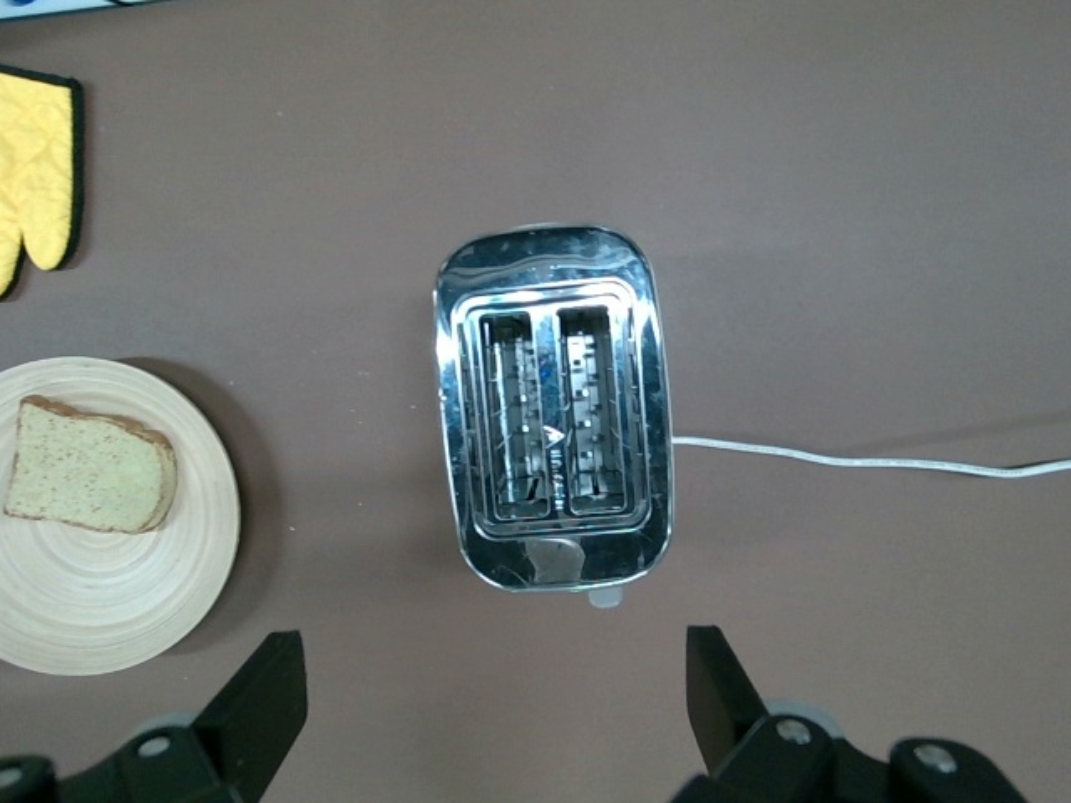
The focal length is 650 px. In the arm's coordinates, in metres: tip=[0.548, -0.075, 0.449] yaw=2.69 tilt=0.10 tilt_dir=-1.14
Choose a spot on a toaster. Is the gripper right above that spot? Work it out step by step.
Toaster: pixel (554, 429)
Going straight down, the gripper lands at: (552, 471)
Error right in the picture ≈ 0.002 m
Error up in the picture ≈ 0.029 m
Picture right, in the arm's axes = (cos(yaw), sin(yaw)) = (cos(2.69), sin(2.69)) = (-0.900, 0.436)
Picture up, in the arm's axes = (-sin(yaw), cos(yaw)) = (-0.436, -0.900)
Move = error right · picture right + error up · picture up = 0.002 · (-0.900, 0.436) + 0.029 · (-0.436, -0.900) = (-0.014, -0.025) m
New position = tip + move = (0.548, -0.075) + (-0.014, -0.025) = (0.534, -0.100) m
Distance to move = √((-0.014)² + (-0.025)²) = 0.029 m
Lined up (within 0.02 m)? 0.029 ≥ 0.02, so no
